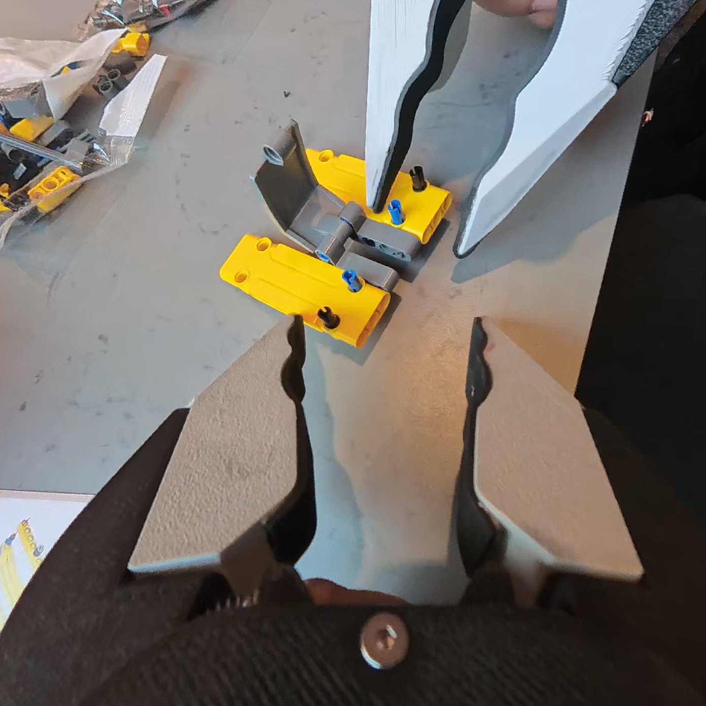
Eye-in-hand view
Checking: how far is the point at (580, 154) from my camera right now?
Answer: 16.4cm
How far is it from the point at (152, 397) over to the point at (64, 366)?
Answer: 4.6cm
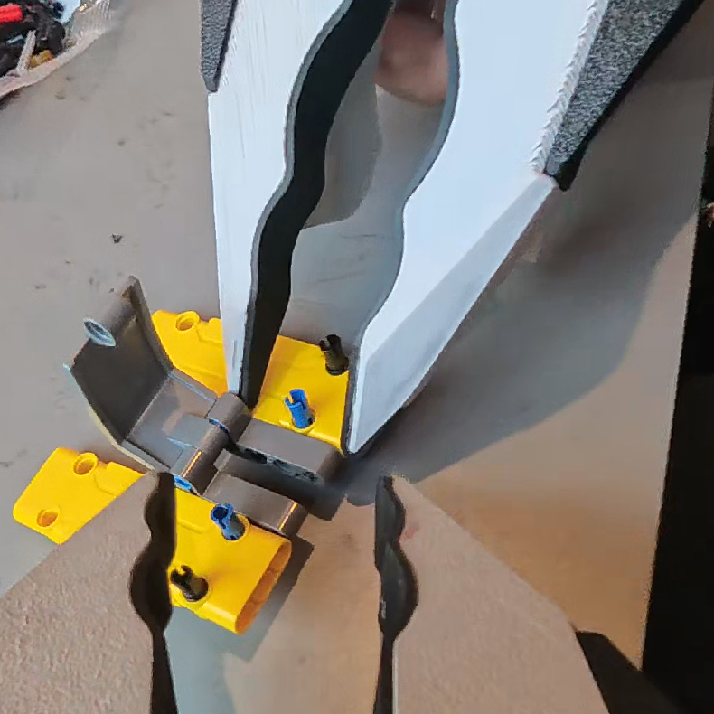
Checking: how far is the point at (39, 298) from my camera right now?
Answer: 22.6cm
How far is it from the point at (3, 423) over to the point at (678, 506)?
Answer: 23.0cm
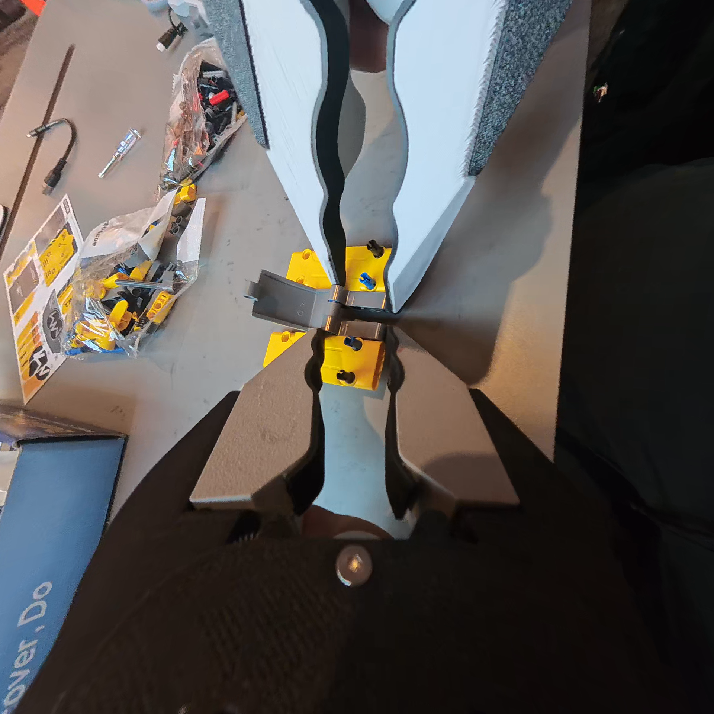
Checking: how far is the point at (489, 266) from my camera right now?
Answer: 14.2cm
How far is it from the point at (267, 288) over to the point at (155, 268)?
Answer: 13.7cm
